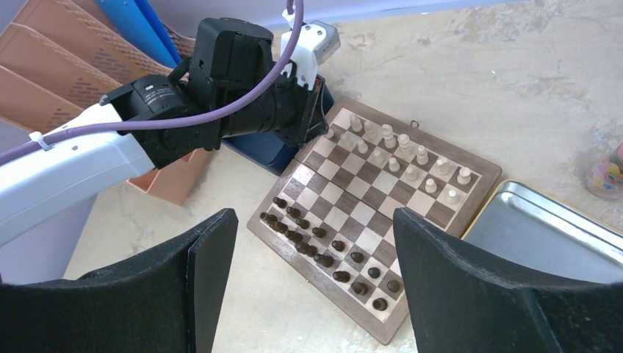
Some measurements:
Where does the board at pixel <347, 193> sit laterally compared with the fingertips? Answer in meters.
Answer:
0.048 meters to the right to line up with the board at pixel <347, 193>.
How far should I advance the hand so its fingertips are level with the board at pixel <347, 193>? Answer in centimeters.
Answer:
21.9 centimeters ahead.
